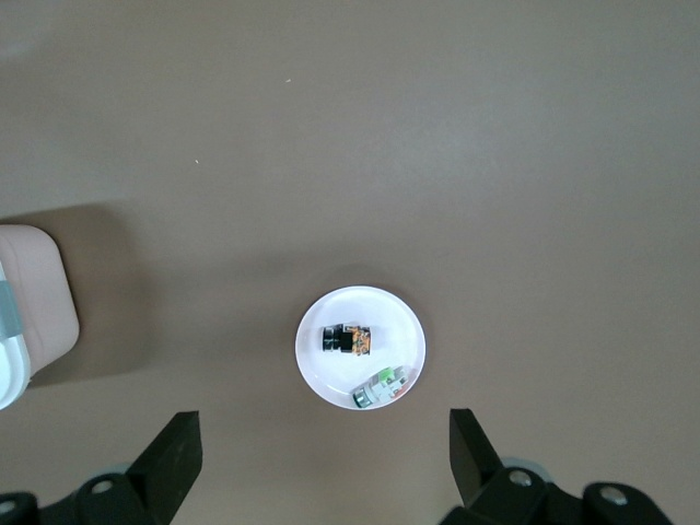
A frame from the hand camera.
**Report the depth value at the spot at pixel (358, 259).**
Around 59.9 centimeters.

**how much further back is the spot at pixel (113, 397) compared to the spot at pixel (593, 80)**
My estimate is 10.3 centimeters.

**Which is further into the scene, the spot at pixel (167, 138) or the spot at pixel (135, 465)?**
The spot at pixel (167, 138), by depth.

